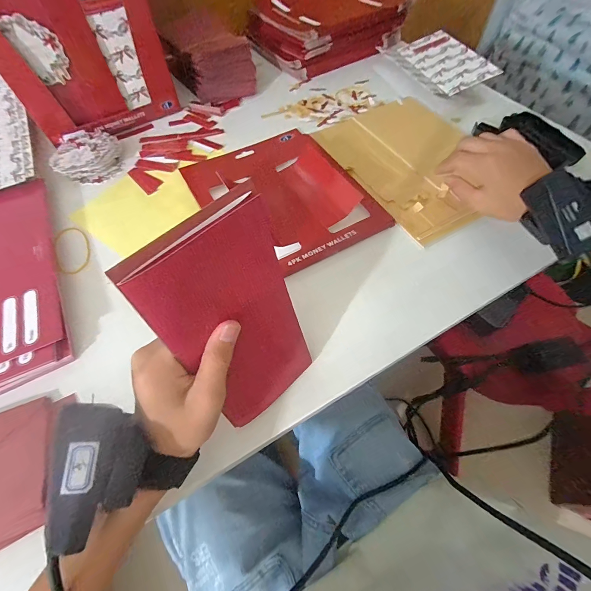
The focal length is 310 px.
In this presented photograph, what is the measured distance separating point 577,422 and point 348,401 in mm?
302

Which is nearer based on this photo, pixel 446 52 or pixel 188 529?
pixel 188 529

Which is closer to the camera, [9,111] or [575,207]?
[575,207]

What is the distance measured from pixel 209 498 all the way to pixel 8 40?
569 mm

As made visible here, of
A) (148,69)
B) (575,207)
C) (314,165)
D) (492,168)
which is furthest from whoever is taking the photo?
(148,69)

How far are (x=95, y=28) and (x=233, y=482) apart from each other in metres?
0.579

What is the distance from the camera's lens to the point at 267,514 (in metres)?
0.337

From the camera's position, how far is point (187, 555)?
31.9 cm

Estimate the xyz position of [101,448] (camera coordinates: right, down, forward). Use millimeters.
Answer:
(-107, 85, 170)

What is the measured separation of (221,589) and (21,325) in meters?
0.330

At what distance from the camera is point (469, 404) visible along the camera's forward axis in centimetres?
60.7

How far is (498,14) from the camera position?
3.485ft

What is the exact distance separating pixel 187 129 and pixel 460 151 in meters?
0.400

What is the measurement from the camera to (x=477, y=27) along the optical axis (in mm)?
1149

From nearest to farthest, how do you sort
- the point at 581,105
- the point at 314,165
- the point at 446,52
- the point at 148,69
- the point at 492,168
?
the point at 492,168 < the point at 314,165 < the point at 148,69 < the point at 446,52 < the point at 581,105

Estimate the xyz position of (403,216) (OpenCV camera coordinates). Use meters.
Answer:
(0.134, -0.098, 0.383)

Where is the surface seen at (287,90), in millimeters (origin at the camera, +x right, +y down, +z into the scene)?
(-13, -363, 547)

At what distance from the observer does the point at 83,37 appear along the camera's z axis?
38.9cm

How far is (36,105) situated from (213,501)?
546 millimetres

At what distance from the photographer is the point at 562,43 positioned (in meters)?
0.930

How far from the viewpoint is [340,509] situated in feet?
1.083

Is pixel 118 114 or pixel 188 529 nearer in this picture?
pixel 188 529

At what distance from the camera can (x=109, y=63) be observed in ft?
1.391
